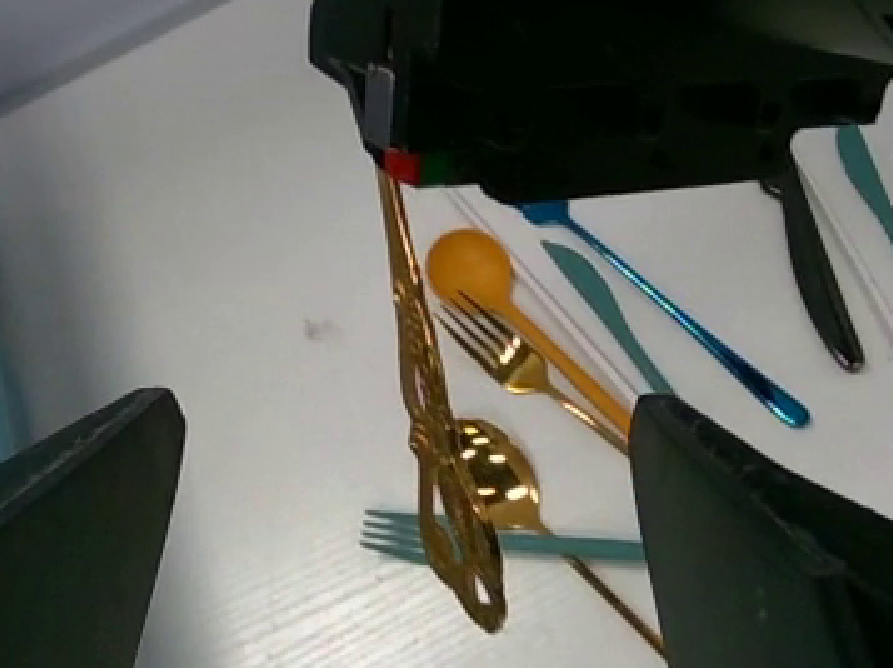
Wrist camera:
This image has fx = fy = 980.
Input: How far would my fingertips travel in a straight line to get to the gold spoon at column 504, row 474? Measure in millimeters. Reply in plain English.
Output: The straight-line distance between the gripper tips and the gold spoon at column 504, row 474 is 290 millimeters.
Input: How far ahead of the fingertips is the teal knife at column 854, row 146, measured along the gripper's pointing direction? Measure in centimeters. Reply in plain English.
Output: The fingertips would draw level with the teal knife at column 854, row 146 after a forward move of 28.3 centimeters.
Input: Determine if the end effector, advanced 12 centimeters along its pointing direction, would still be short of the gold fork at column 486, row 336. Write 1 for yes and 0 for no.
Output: 1
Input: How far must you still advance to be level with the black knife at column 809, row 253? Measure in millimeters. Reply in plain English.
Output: Along the tool axis, the black knife at column 809, row 253 sits beyond the tool tip by 225 millimeters.
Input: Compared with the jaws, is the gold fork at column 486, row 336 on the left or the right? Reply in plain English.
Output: Relative to the gripper, the gold fork at column 486, row 336 is on the right.
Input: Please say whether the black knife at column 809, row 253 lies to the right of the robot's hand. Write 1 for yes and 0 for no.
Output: 1
